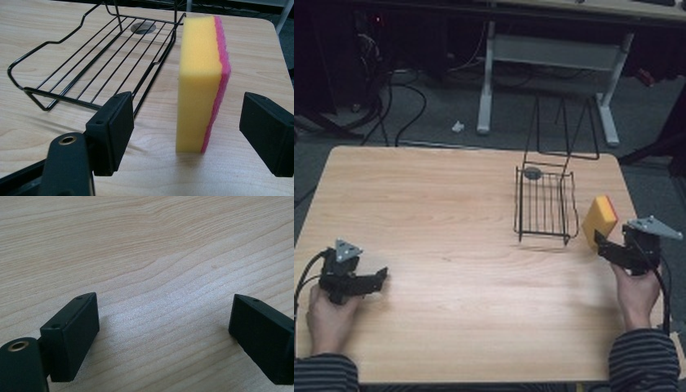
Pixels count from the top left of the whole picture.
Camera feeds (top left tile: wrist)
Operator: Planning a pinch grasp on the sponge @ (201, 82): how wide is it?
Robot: approximately 2.7 cm
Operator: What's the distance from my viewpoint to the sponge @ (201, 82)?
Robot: approximately 10.4 cm
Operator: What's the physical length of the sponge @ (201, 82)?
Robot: approximately 12.7 cm
